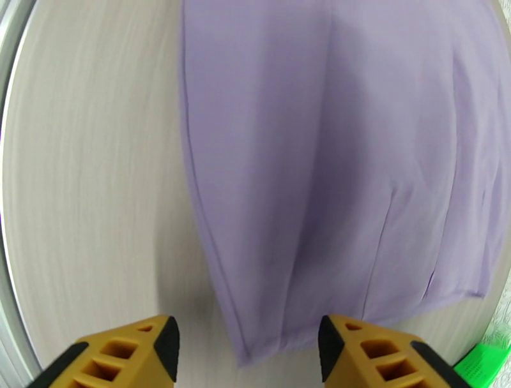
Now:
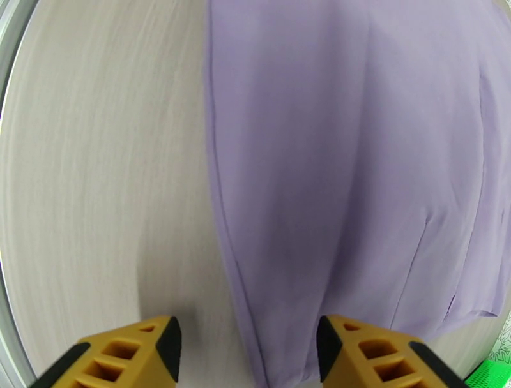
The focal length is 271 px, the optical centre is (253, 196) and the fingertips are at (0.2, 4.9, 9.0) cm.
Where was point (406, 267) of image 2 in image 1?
[375, 241]
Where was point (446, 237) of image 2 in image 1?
[415, 212]
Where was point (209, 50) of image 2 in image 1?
[183, 49]
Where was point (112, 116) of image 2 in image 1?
[103, 110]
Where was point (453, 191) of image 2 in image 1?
[420, 167]
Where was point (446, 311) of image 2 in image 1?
[425, 289]
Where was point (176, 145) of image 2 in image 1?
[156, 133]
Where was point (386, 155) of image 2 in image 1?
[347, 136]
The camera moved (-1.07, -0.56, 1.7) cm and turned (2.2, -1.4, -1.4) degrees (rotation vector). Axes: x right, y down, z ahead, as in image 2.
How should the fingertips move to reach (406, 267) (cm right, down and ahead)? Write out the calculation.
Match in image 1: (375, 241)
Lens distortion: too large to triangulate
Estimated depth ≈ 13.4 cm
Right of the camera ≈ 9.0 cm
Down from the camera ≈ 4.1 cm
Offset = (right, down, depth) − fingertips = (9.0, 4.1, 13.4) − (0.2, 4.9, 9.0) = (8.8, -0.8, 4.4) cm
Would the fingertips close on that exact spot? no
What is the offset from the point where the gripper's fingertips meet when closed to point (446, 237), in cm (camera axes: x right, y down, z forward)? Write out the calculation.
Match in image 1: (415, 212)
Lens distortion: too large to triangulate
Estimated depth ≈ 14.3 cm
Right of the camera ≈ 13.0 cm
Down from the camera ≈ 2.8 cm
Offset = (right, down, depth) − fingertips = (13.0, 2.8, 14.3) − (0.2, 4.9, 9.0) = (12.8, -2.1, 5.3) cm
Would the fingertips close on that exact spot? no
